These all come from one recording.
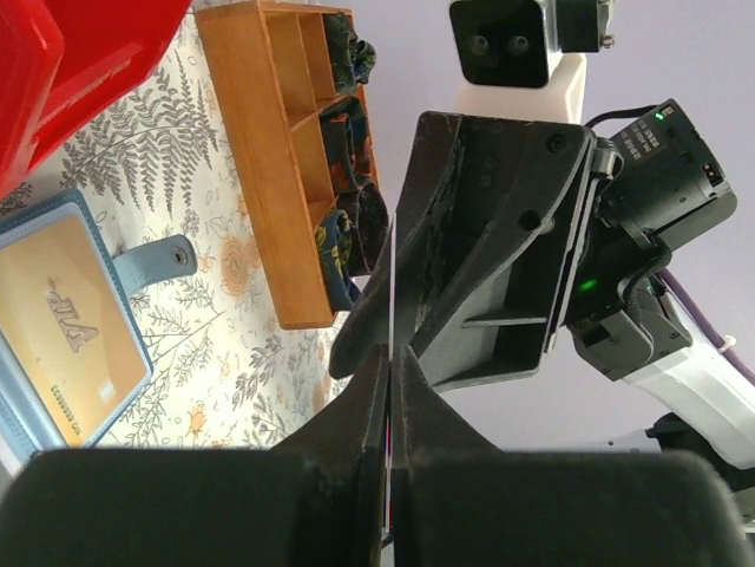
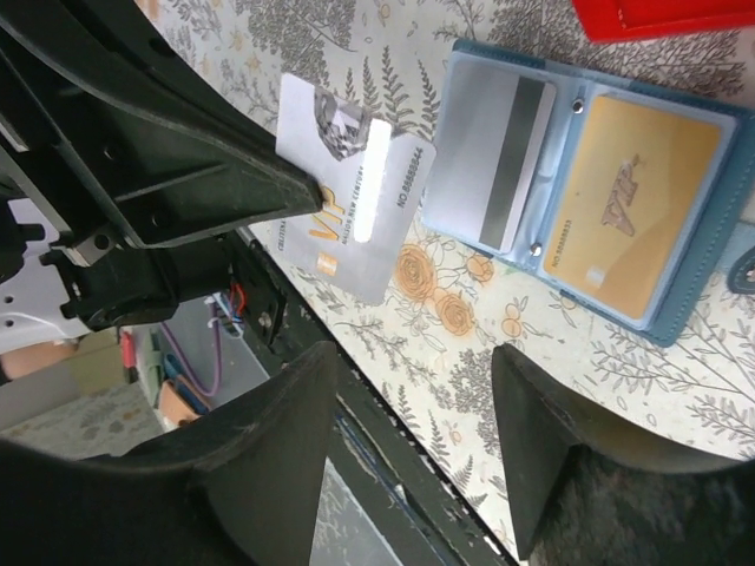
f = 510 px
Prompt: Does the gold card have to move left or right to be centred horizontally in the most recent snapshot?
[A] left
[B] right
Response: A

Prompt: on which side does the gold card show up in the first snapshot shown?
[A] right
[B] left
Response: B

